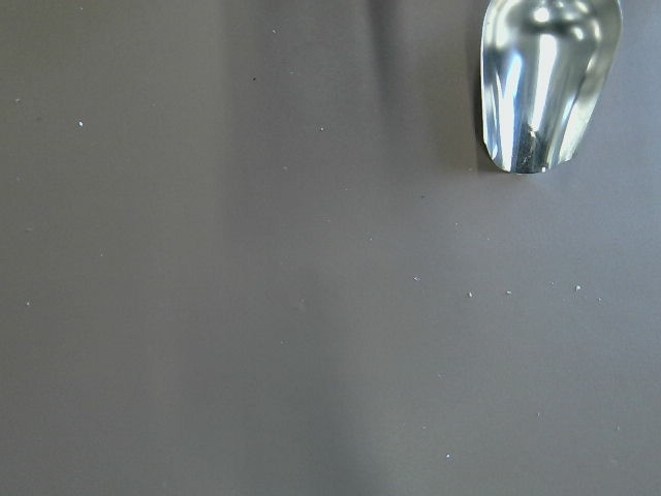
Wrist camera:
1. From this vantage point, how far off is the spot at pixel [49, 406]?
Around 14.8 in.
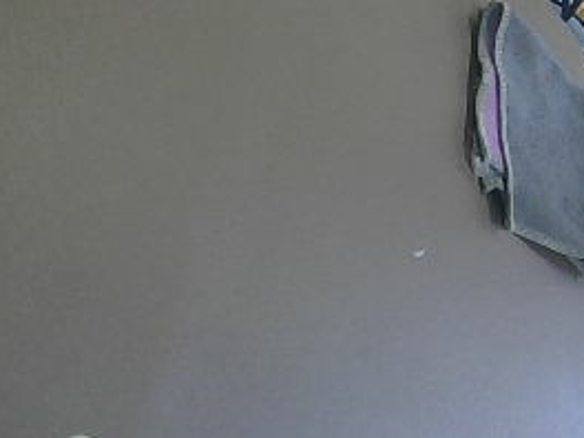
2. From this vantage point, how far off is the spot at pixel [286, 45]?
Around 17.2 in.
